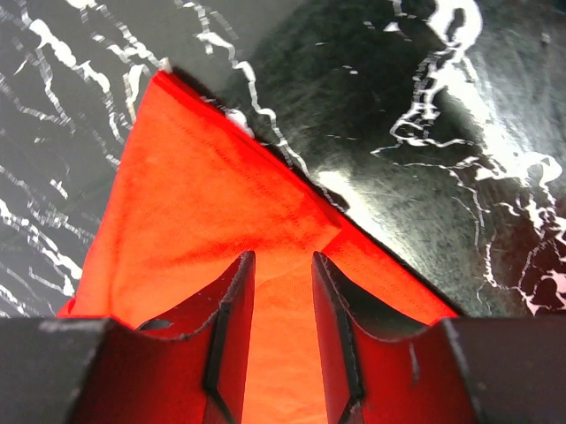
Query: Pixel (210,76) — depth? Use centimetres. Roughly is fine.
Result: 17 centimetres
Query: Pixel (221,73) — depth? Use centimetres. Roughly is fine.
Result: 17 centimetres
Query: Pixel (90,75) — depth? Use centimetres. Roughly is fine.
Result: 19 centimetres
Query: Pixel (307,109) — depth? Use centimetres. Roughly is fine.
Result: 16 centimetres
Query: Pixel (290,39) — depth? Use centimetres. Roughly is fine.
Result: 15 centimetres
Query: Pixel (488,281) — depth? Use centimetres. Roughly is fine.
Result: 18 centimetres
